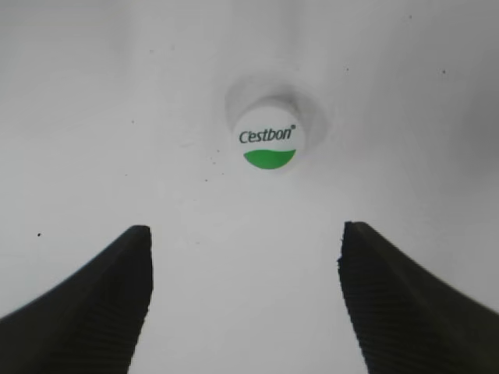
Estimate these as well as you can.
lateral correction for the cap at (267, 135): 0.8 centimetres right.
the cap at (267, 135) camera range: 13.7 centimetres.
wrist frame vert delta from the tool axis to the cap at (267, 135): 2.9 centimetres up.
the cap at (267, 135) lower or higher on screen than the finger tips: Higher.
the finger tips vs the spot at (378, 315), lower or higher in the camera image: Higher.
